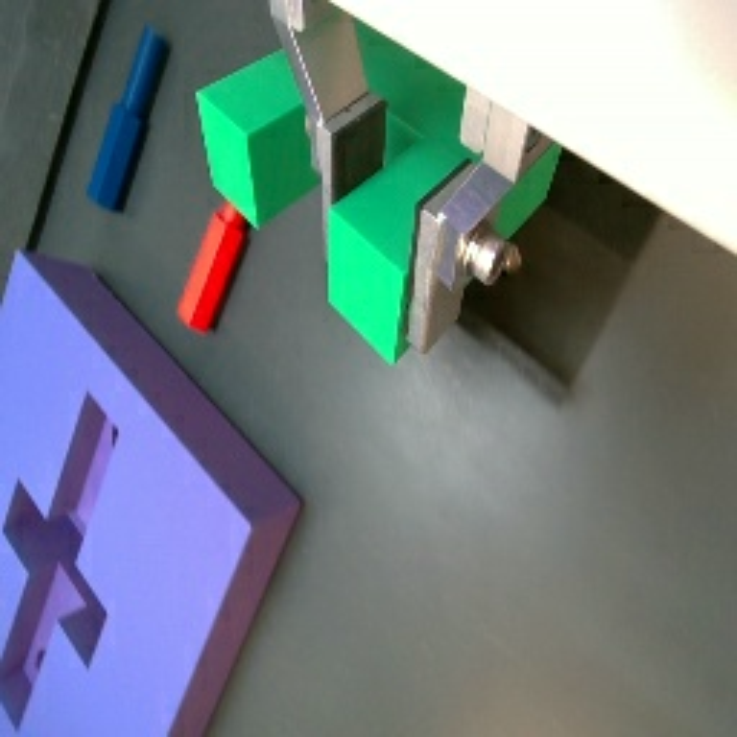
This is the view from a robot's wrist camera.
What's the distance from my viewpoint to pixel (x=231, y=453)? Measure in m.
Answer: 0.27 meters.
Which has the larger depth value, pixel (x=202, y=185) or pixel (x=378, y=87)?
Answer: Pixel (x=202, y=185).
Could you estimate how far pixel (x=344, y=574) is from the camera? Measure in m.
Answer: 0.27 meters.
Please tell me the depth of pixel (x=352, y=441) as seen from the camera. Measure in m.
Answer: 0.26 meters.
What's the z-distance of pixel (x=562, y=234) from the camera? Measure in m.
Answer: 0.22 meters.
Say the depth of pixel (x=27, y=136). Measure in m.
Answer: 0.35 meters.
What's the as-the-crow-flies distance from pixel (x=562, y=234) to pixel (x=231, y=453)? Measure in m.
Answer: 0.20 meters.
